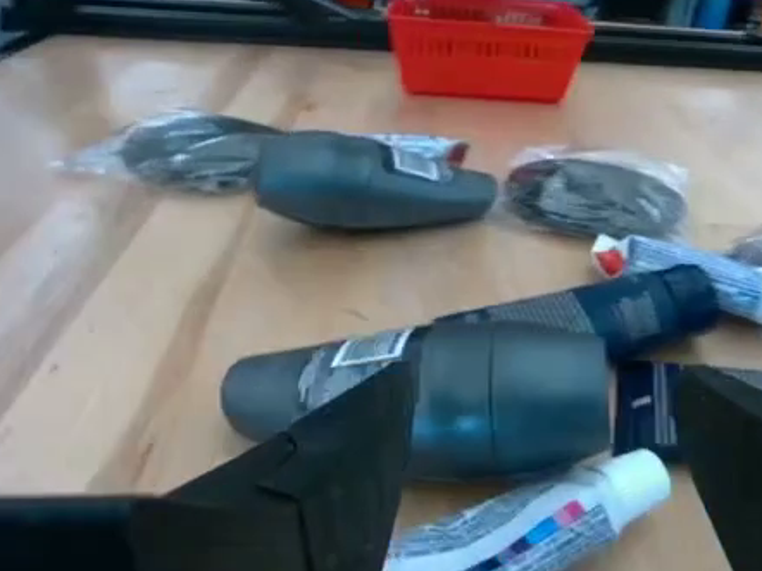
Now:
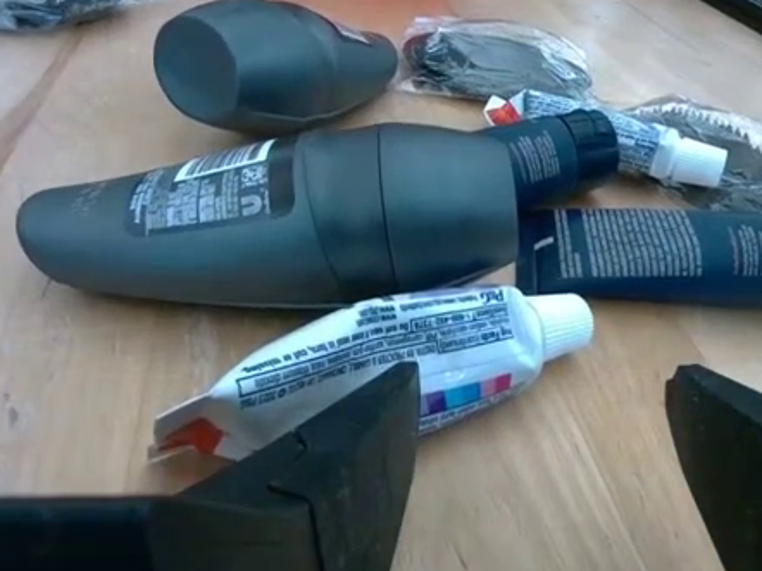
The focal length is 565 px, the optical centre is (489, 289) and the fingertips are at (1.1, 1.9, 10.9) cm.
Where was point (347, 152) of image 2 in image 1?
[464, 353]
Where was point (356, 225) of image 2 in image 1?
[466, 416]
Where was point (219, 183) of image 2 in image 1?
[364, 373]
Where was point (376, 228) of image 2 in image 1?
[483, 419]
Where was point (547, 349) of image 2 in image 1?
[624, 508]
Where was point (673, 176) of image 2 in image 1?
out of view
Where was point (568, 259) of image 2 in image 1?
[663, 423]
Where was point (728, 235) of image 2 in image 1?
out of view
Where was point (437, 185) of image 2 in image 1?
[539, 384]
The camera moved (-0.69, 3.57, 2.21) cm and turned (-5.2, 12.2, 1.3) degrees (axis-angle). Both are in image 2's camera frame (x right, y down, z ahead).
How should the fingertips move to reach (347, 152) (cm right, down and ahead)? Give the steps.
Match in image 1: (464, 353)
Lens distortion: small
With the camera's turn undone = (464, 353) rotated by (5.2, -12.2, -1.3) degrees = (342, 304)
Disparity in y = 304 - 152 = 152 px
Pixels from centre = 304 - 289 = 15 px
Depth = (focal length * move down - pixels from centre * move ahead) / disparity = (565 * 3.57 - 15 * 2.21) / 152 = (2017.05 - 33.15) / 152 = 1983.9 / 152 = 13.1 cm
Right of the camera = (x - centre x) * depth / focal length = (347 - 489) * 13.1 / 565 = -3.3 cm
Down from the camera = (y - centre y) * depth / focal length = (152 - 289) * 13.1 / 565 = -3.2 cm
Offset = (right, down, depth) - fingertips = (-3.3, -3.2, 13.1) - (1.1, 1.9, 10.9) = (-4.4, -5.1, 2.2) cm
Would closing now pinch that exact spot? no
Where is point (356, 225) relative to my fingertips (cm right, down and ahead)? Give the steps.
Match in image 1: (466, 416)
Lens distortion: small
With the camera's turn undone = (466, 416) rotated by (5.2, -12.2, -1.3) degrees = (346, 368)
Disparity in y = 368 - 225 = 143 px
Pixels from centre = 368 - 289 = 79 px
Depth = (focal length * move down - pixels from centre * move ahead) / disparity = (565 * 3.57 - 79 * 2.21) / 143 = (2017.05 - 174.59) / 143 = 1842.46 / 143 = 12.9 cm
Right of the camera = (x - centre x) * depth / focal length = (356 - 489) * 12.9 / 565 = -3.0 cm
Down from the camera = (y - centre y) * depth / focal length = (225 - 289) * 12.9 / 565 = -1.5 cm
Offset = (right, down, depth) - fingertips = (-3.0, -1.5, 12.9) - (1.1, 1.9, 10.9) = (-4.1, -3.4, 2.0) cm
Would closing now pinch that exact spot? no
